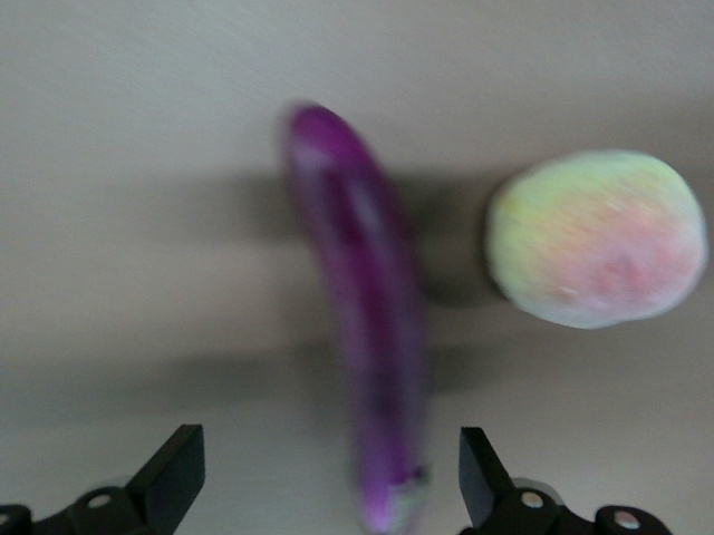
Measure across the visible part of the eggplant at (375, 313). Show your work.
Physical size ~ 3.9 cm
Edges: (335, 323), (422, 303)
Size in pixels = sqrt((422 - 335)**2 + (323 - 303)**2) = 89 px
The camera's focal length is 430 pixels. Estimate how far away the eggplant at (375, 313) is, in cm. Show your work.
Distance = focal length * physical size / size in pixels = 430 * 3.9 / 89 = 18.8 cm
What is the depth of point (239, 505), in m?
0.244
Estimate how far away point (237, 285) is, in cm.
20.2
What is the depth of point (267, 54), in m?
0.173
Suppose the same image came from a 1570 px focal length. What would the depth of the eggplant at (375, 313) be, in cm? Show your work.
Distance = focal length * physical size / size in pixels = 1570 * 3.9 / 89 = 68.8 cm
